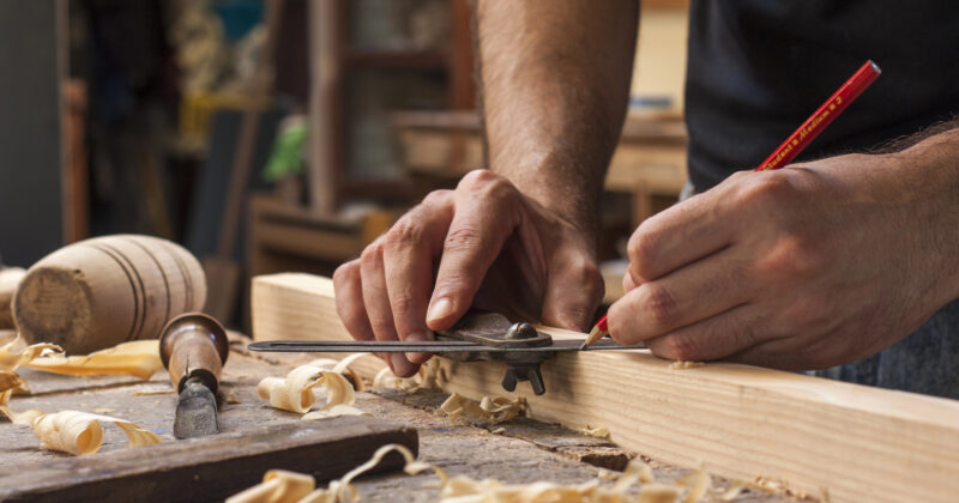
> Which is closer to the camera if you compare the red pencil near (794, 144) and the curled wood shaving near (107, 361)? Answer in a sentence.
Measured from the camera, the closer of the red pencil near (794, 144) and the curled wood shaving near (107, 361) is the red pencil.
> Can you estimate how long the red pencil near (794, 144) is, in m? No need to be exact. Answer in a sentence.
The object referred to as the red pencil near (794, 144) is roughly 0.16 m long.
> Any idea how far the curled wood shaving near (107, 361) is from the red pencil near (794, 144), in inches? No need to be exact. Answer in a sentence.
The segment joining the curled wood shaving near (107, 361) and the red pencil near (794, 144) has a length of 13 in.
